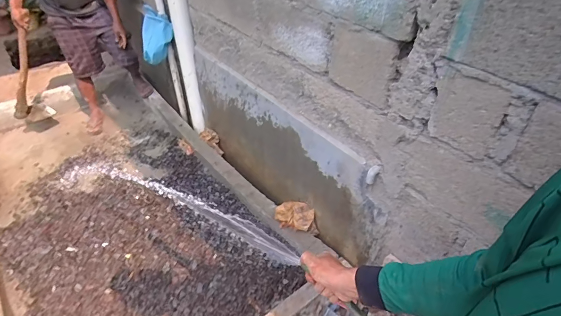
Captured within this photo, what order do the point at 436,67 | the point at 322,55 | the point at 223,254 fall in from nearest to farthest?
the point at 436,67
the point at 322,55
the point at 223,254

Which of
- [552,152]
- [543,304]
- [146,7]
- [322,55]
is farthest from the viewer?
[146,7]

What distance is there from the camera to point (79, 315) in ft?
4.71

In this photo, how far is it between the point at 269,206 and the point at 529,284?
1.52 metres

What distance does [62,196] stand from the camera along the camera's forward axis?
1.98 metres

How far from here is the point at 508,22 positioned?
707mm

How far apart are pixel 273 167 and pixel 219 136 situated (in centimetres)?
66.6

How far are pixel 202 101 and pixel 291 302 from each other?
1398 mm

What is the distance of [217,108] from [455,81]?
1.52 m

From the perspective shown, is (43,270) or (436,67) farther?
(43,270)

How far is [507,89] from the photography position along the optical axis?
745 millimetres

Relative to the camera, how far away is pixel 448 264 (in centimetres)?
46.3

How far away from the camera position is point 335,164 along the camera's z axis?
51.52 inches

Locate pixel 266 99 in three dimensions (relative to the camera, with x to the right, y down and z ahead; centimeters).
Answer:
(-5.8, -26.3, 156.8)

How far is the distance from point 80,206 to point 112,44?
3.913 feet

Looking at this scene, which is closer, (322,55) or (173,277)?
(322,55)

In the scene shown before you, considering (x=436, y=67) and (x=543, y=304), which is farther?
(x=436, y=67)

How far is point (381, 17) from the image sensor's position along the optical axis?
94.8 centimetres

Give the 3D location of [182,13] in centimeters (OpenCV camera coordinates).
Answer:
(-56.1, -83.1, 204.8)

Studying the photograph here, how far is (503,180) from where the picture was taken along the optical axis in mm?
815

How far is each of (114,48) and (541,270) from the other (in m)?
2.76

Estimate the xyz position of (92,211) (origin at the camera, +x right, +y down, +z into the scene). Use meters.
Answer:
(-0.982, 0.285, 1.870)

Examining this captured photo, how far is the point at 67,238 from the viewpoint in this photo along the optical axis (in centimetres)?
172.8
